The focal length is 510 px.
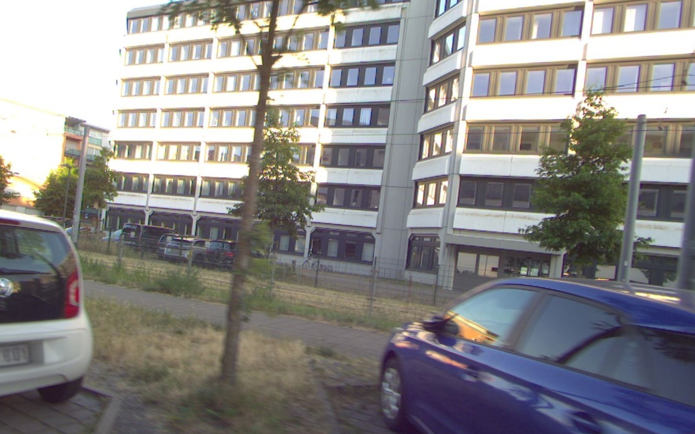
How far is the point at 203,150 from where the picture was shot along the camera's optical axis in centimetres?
4673

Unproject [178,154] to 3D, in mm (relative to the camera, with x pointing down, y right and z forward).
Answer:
(-5839, -16380, 48132)

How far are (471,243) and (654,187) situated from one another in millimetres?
9337

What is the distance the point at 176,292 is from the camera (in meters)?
11.0

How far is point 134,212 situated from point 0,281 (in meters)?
51.8

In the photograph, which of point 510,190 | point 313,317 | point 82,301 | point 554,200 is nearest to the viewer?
point 82,301

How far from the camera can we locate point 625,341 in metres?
2.27

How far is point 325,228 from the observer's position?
41558 mm

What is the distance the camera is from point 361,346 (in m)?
7.47

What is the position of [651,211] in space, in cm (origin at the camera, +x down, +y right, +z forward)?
(-23, 1714, 3093)

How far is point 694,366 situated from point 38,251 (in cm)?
383

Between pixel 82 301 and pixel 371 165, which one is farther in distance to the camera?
pixel 371 165

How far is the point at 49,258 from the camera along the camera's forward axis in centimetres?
358

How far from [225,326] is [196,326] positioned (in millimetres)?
425

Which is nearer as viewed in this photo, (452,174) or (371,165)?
(452,174)

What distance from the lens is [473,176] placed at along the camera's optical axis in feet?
104

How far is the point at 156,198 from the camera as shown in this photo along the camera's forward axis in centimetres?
4815

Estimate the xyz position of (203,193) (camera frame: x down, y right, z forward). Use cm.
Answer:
(-215, -1360, 4692)

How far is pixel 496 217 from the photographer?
30.4 meters

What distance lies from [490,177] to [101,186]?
23.4 meters

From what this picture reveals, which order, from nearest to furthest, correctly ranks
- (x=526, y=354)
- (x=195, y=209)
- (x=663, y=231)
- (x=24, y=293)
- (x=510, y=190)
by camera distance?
(x=526, y=354) < (x=24, y=293) < (x=663, y=231) < (x=510, y=190) < (x=195, y=209)

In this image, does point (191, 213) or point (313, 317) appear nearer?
point (313, 317)

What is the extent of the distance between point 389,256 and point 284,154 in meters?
15.5
